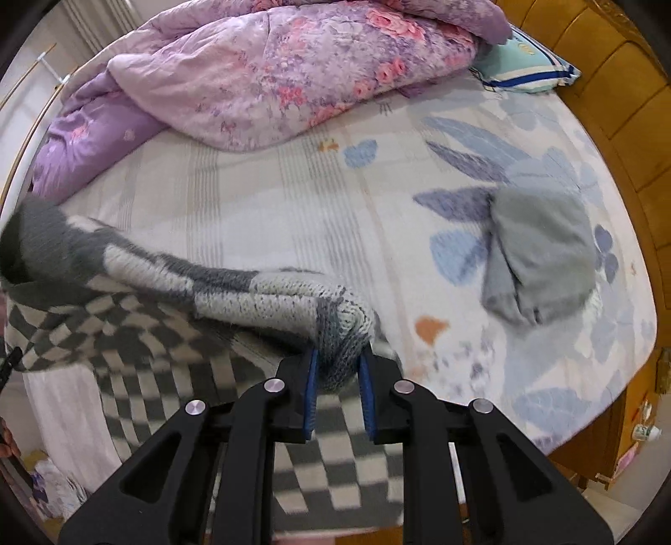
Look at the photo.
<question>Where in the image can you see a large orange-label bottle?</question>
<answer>This image doesn't seem to have a large orange-label bottle in it.</answer>
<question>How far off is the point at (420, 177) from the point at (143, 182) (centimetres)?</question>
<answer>58.0 cm</answer>
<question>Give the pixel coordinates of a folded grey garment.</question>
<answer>(541, 260)</answer>
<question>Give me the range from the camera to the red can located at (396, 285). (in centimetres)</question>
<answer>I can't find the red can in this picture.</answer>
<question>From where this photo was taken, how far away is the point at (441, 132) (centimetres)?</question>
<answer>42.6 cm</answer>
